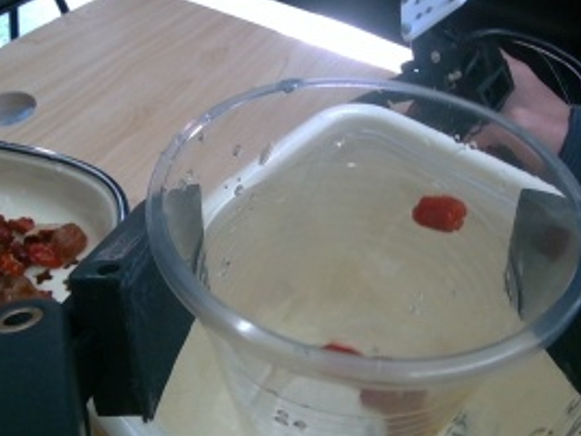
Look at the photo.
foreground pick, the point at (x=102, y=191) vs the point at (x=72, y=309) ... The point at (x=72, y=309).
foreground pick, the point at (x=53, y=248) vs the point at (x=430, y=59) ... The point at (x=53, y=248).
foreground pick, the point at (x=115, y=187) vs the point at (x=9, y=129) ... The point at (x=115, y=187).
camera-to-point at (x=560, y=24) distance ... 1094 millimeters.
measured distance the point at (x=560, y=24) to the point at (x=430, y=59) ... 1044 millimeters.
